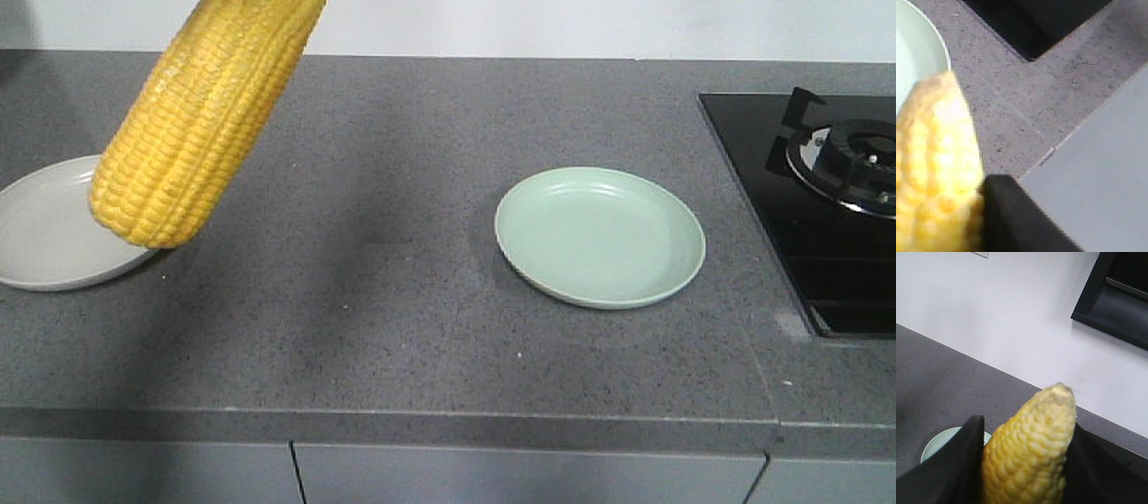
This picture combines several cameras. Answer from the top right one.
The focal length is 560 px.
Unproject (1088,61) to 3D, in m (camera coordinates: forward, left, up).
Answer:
(0.678, -0.076, 0.076)

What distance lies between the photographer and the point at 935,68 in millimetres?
561

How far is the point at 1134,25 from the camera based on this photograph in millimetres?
741

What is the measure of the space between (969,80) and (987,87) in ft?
0.068

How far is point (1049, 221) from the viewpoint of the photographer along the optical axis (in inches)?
3.84

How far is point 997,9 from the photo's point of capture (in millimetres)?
659

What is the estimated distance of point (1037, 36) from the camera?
26.04 inches

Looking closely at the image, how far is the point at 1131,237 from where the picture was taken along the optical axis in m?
1.629

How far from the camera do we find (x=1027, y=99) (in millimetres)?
615

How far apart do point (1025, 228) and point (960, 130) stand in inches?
1.13

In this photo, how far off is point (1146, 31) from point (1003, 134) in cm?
26.9

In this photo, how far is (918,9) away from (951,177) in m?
0.502

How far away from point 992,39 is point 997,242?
557mm

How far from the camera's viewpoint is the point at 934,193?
10.5 centimetres

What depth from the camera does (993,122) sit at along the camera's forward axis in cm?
58.2

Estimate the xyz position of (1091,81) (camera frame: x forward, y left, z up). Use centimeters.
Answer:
(66.3, -7.8, 5.1)

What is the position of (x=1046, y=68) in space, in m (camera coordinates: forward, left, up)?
(0.646, -0.027, 0.064)
